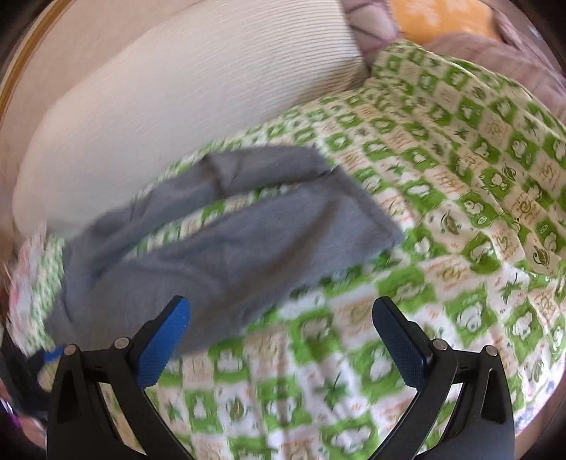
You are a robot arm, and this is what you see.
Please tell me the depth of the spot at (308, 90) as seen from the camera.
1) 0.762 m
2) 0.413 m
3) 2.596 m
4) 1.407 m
2
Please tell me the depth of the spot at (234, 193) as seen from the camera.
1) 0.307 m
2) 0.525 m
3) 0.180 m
1
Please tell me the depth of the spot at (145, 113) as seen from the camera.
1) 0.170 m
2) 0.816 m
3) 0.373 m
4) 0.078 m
3
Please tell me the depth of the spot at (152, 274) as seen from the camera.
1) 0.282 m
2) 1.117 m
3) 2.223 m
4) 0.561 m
1
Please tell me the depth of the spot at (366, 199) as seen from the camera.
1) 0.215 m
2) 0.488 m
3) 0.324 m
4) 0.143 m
1
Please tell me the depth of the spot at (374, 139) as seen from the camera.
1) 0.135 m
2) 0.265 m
2
